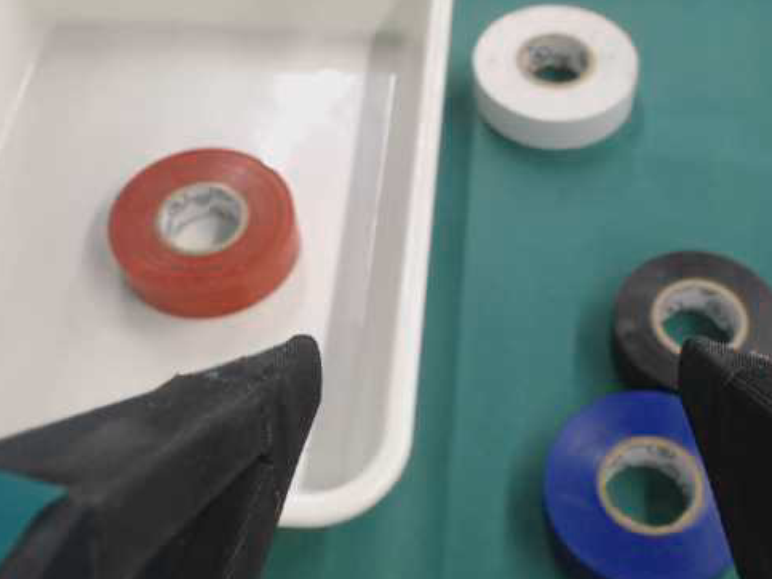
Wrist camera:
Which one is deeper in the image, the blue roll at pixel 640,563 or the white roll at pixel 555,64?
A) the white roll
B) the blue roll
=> A
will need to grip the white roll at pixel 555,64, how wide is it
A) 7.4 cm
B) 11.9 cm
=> A
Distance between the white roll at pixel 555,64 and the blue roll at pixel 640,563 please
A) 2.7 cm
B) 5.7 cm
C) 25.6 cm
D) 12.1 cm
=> C
